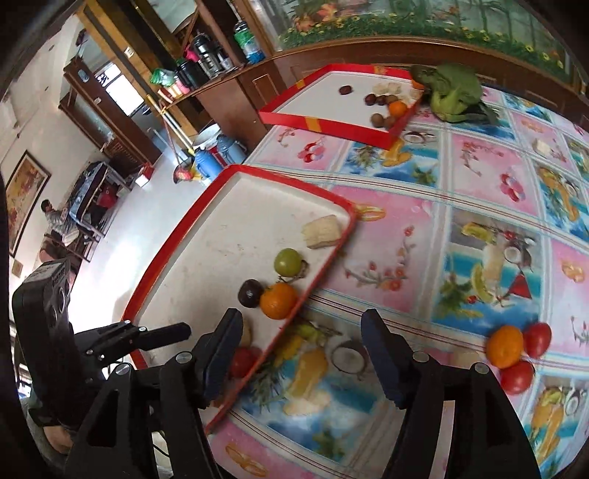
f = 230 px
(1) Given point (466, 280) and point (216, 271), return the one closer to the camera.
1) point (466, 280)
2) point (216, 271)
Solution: 1
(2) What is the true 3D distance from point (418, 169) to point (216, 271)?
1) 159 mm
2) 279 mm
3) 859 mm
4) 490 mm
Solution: 2
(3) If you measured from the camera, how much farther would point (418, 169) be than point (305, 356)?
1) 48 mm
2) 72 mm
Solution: 1
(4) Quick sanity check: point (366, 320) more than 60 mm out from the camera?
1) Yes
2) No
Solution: 1
